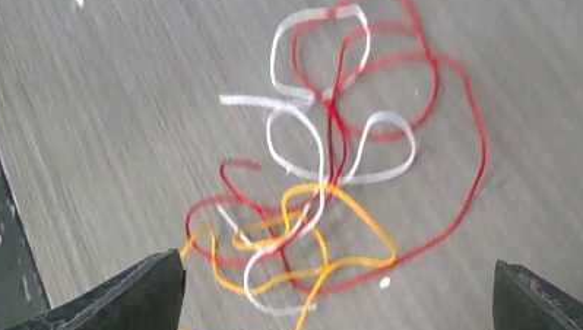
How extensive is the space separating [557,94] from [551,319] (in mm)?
216

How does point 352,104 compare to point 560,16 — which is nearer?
point 560,16

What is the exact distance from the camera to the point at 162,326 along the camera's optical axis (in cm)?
13.8

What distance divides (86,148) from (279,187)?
0.137 m

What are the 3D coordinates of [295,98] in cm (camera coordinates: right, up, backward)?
(0.3, 3.6, -35.0)

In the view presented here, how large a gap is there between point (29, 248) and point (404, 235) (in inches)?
9.54

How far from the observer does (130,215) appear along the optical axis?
0.381 meters

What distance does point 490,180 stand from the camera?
29.7 centimetres

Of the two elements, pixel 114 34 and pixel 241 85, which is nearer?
pixel 241 85

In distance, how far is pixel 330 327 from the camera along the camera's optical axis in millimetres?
315

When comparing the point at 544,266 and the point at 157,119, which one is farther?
the point at 157,119

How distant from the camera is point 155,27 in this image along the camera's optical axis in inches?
15.81

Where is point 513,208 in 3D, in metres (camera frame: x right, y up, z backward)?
(0.105, -0.020, -0.290)

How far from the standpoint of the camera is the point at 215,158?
36.4cm

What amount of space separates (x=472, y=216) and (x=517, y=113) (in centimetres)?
5.5

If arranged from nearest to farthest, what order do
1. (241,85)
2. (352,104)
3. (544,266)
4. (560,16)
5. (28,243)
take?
(544,266) < (560,16) < (352,104) < (241,85) < (28,243)

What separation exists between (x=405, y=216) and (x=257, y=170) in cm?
8.8

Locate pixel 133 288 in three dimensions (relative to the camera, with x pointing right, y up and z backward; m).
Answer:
(-0.030, -0.024, -0.121)

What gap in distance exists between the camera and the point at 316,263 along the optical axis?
1.067 feet

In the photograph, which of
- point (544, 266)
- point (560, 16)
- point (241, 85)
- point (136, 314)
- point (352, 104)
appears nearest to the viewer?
point (136, 314)

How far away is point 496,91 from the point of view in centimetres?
30.5

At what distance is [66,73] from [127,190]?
0.316 ft

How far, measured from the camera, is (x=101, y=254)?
384mm
